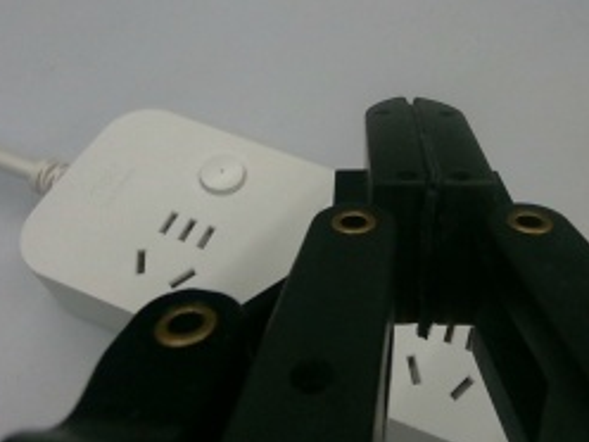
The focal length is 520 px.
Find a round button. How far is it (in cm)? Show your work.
Pixel: (224, 172)
Endpoints: (200, 174), (245, 174)
Size in pixels = 245 - 200 = 45 px
Real size ≈ 1.4 cm
Distance from the camera = focal length · real size / size in pixels = 520 · 1.4 / 45 = 16.2 cm
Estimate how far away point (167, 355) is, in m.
0.057
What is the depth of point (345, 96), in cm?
24.0
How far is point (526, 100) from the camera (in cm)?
25.2
